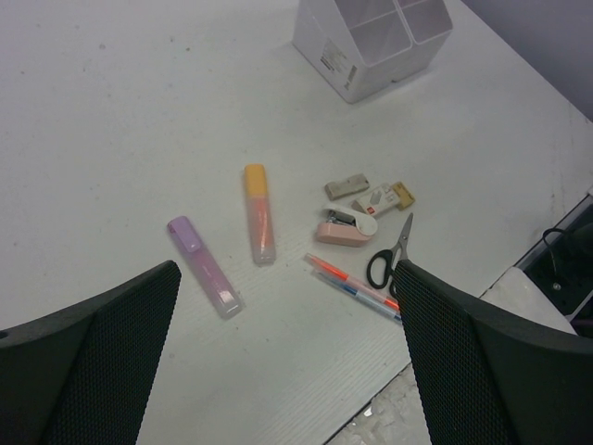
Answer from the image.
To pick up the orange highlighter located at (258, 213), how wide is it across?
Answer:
2.6 centimeters.
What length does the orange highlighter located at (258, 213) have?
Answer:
11.8 centimeters.
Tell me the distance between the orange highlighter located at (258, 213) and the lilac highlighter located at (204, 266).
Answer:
8.2 centimeters.
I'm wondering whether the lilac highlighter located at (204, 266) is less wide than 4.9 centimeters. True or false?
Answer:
True.
